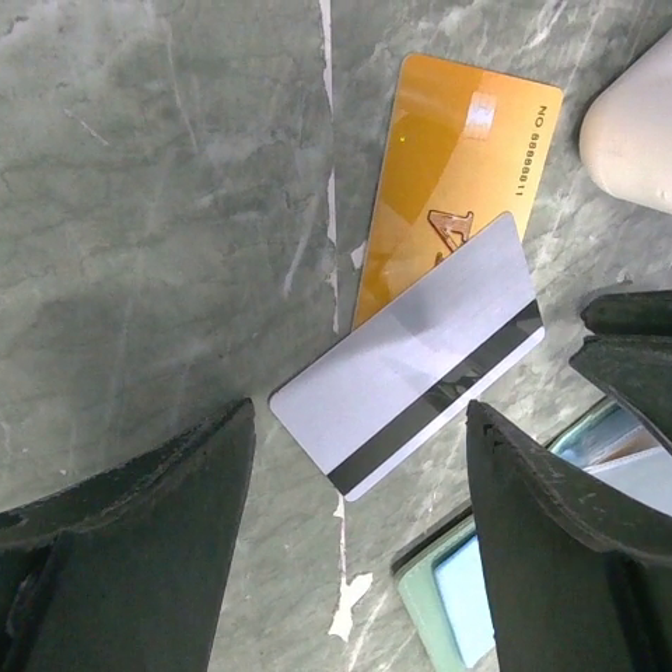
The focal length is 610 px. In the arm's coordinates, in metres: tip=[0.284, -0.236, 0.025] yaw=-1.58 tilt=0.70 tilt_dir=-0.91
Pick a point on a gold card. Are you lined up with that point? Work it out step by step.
Gold card: at (475, 118)
Going straight down, the gripper lands at: (323, 381)
Gap right in the picture ≈ 0.043 m
Gap up in the picture ≈ 0.064 m
Picture right, in the arm's axes = (cos(yaw), sin(yaw)) = (cos(-1.58), sin(-1.58)) = (-0.009, -1.000)
Picture up, in the arm's axes = (-sin(yaw), cos(yaw)) = (1.000, -0.009)
Move = gap right × picture right + gap up × picture up = 0.043 × (-0.009, -1.000) + 0.064 × (1.000, -0.009) = (0.064, -0.044) m
Goal = tip + move = (0.284, -0.236) + (0.064, -0.044) = (0.348, -0.280) m
Distance to move = √(0.064² + (-0.044)²) = 0.078 m
Lined up (within 0.02 m)? 0.078 ≥ 0.02, so no
